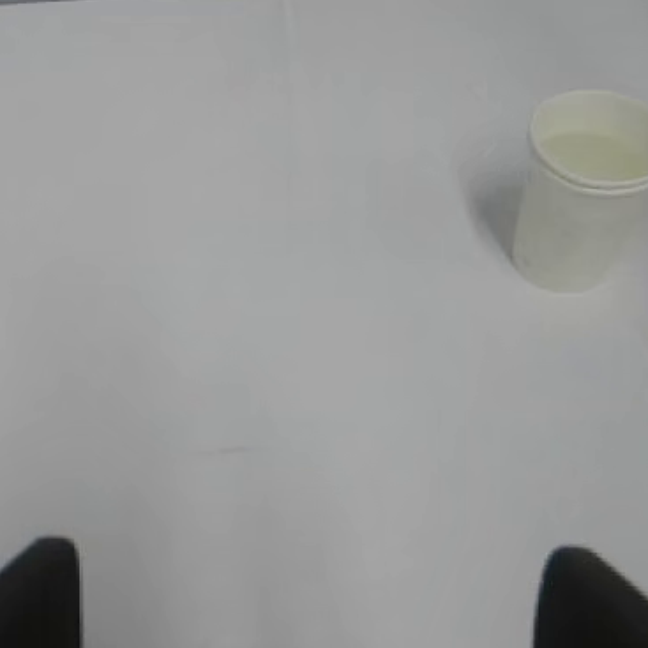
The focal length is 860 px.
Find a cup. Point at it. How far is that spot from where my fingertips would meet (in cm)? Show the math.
Where the fingertips would meet: pixel (321, 593), depth: about 12.0 cm
Cup: pixel (604, 149), depth: about 40.6 cm
Ahead = object depth - fingertip depth = 40.6 - 12.0 = 28.6 cm
Right of the fingertips: about 13.7 cm
Down from the fingertips: about -13.0 cm
Total distance = sqrt(ahead^2 + right^2 + down^2) = sqrt(28.6^2 + 13.7^2 + (-13.0)^2) = 34.3 cm
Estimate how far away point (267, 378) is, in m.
0.419
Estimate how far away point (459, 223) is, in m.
0.486
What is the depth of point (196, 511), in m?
0.374
